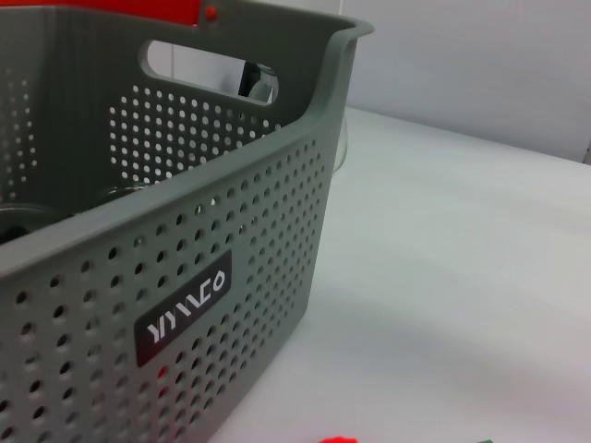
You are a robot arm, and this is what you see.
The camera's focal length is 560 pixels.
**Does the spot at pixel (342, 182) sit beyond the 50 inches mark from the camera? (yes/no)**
No.

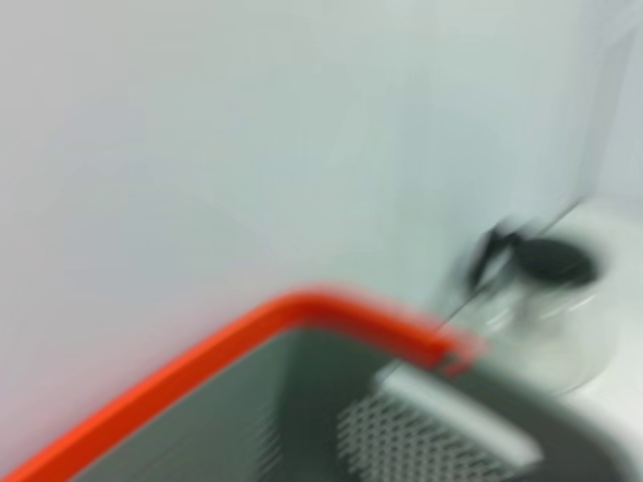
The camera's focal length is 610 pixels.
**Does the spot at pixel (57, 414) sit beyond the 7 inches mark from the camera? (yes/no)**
Yes.

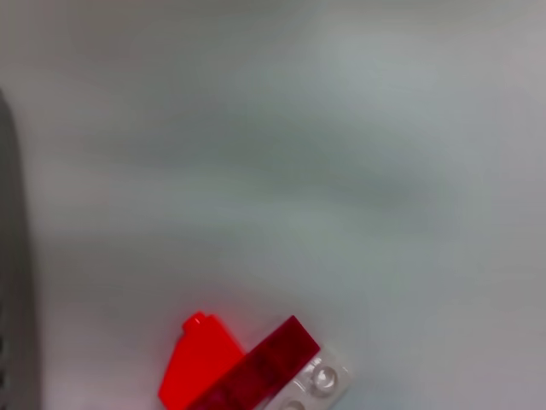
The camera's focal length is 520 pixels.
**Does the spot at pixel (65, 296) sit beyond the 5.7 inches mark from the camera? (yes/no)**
Yes.

